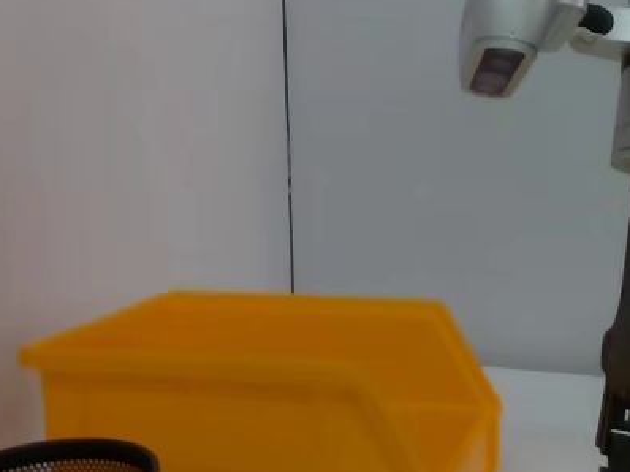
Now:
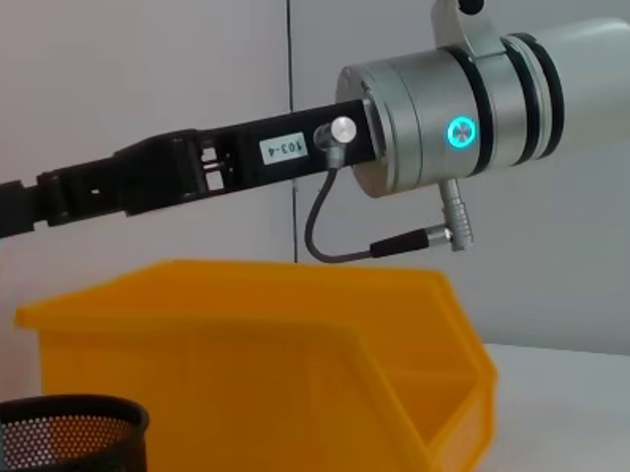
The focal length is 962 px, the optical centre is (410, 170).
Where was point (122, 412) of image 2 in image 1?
[132, 457]
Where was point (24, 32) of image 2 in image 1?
[24, 66]
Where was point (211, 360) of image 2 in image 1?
[217, 399]
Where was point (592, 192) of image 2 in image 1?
[589, 215]
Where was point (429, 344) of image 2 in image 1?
[432, 376]
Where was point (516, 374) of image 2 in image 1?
[516, 399]
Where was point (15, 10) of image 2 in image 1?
[14, 44]
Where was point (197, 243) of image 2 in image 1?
[195, 270]
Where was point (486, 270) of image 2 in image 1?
[484, 293]
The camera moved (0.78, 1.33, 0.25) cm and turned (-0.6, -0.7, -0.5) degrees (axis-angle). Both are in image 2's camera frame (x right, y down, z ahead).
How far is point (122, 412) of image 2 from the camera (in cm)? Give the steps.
Match in image 1: (132, 457)
Lens distortion: small
Corrected for the turn = (132, 457) rotated by (0.6, 0.7, 0.5) degrees = (143, 443)
Disparity in y = 443 - 412 = 31 px
Pixels from centre = 443 - 170 = 273 px
Depth = (focal length · move down - pixels from centre · move ahead) / disparity = (962 · 1.33 - 273 · 0.25) / 31 = (1279.46 - 68.25) / 31 = 1211.21 / 31 = 39.1 cm
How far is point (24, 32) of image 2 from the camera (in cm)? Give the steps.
Match in image 1: (24, 66)
Lens distortion: small
Corrected for the turn = (24, 66) rotated by (0.6, 0.7, 0.5) degrees = (38, 53)
Disparity in y = 53 - 32 = 21 px
Pixels from centre = 53 - 170 = -117 px
Depth = (focal length · move down - pixels from centre · move ahead) / disparity = (962 · 1.33 - (-117) · 0.25) / 21 = (1279.46 - (-29.25)) / 21 = 1308.71 / 21 = 62.3 cm
